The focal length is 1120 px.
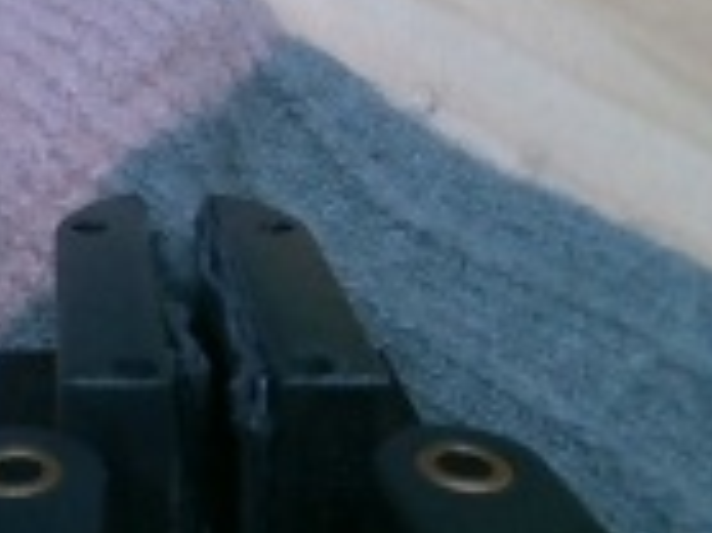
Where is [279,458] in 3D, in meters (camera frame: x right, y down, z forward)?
(-0.005, 0.013, 0.076)

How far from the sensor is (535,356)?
13.9 centimetres

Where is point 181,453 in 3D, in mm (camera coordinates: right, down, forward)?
(-12, 13, 79)

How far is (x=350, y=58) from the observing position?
173mm

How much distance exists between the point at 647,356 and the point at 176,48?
2.60 inches

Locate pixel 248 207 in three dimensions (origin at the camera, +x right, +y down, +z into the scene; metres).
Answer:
(-0.010, -0.006, 0.105)

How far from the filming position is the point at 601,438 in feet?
0.439

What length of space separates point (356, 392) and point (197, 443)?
16mm

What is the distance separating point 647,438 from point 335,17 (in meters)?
0.078

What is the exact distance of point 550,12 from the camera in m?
0.182

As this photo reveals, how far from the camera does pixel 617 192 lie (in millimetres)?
172

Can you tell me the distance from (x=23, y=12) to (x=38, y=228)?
31 millimetres

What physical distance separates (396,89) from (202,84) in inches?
1.68

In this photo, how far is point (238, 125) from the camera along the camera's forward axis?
144 millimetres

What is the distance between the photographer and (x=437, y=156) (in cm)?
15.8

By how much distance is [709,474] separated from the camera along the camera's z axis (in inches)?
5.26

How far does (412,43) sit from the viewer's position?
0.176 m
